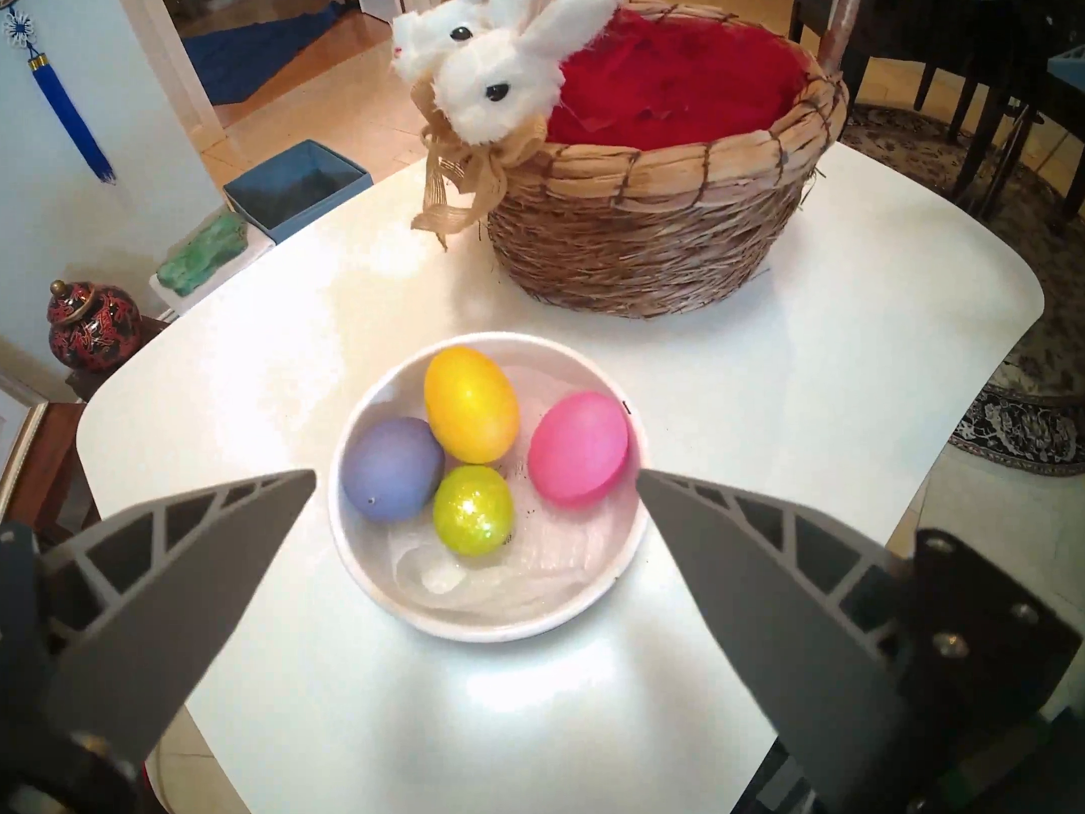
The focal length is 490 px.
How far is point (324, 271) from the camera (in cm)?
38.1
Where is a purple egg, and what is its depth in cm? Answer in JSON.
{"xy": [392, 468], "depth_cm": 20.1}
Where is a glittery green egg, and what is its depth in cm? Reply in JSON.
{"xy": [472, 509], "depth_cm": 19.3}
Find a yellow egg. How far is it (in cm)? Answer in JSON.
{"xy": [469, 405], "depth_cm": 20.6}
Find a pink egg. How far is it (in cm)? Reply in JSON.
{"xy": [578, 446], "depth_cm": 20.1}
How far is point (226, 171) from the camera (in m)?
2.243
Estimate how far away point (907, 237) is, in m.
0.317
